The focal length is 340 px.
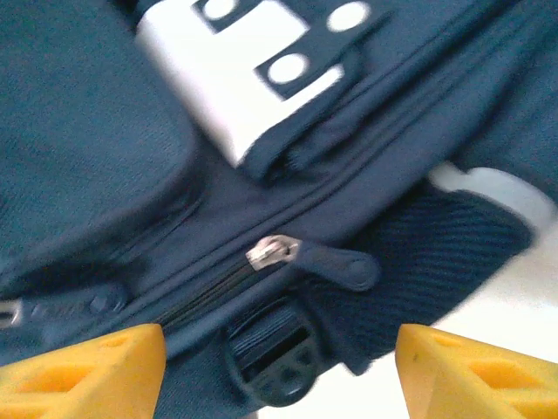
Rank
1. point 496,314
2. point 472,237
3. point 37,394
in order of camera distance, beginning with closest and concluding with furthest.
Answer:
point 37,394, point 472,237, point 496,314

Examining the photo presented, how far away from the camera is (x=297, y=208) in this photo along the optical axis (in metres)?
0.139

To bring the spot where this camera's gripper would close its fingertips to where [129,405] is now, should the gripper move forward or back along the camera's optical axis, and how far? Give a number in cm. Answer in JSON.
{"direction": "back", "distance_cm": 2.0}

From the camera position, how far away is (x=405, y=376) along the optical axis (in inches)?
3.50

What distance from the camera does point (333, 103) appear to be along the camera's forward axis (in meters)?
0.141

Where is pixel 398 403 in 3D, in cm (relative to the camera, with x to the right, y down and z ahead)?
(6.3, 9.9, 17.7)

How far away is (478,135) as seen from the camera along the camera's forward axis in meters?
0.138

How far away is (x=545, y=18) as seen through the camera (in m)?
0.134

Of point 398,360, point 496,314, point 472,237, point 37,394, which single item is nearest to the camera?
point 37,394

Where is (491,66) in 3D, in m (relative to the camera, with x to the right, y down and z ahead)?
(0.086, -0.059, 0.137)

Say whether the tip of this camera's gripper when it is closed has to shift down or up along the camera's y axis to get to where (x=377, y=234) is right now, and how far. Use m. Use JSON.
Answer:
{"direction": "up", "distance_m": 0.027}

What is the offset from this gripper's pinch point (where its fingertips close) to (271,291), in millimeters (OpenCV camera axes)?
(-3, -6, 36)

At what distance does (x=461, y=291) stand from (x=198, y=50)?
0.151 meters

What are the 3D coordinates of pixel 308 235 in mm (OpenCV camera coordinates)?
(12, 9, 138)

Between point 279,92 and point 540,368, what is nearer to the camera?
point 540,368

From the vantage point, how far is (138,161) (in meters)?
0.129

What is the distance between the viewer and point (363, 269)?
122mm

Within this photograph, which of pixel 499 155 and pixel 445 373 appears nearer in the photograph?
pixel 445 373

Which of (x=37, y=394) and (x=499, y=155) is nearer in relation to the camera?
(x=37, y=394)

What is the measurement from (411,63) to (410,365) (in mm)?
119

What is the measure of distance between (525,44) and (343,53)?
7.1cm

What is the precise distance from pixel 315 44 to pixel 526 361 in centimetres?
13.9

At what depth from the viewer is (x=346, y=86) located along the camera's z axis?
0.142 meters

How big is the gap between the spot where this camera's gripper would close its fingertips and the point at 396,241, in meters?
0.067

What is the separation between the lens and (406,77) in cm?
14.2

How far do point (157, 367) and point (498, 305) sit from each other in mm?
165
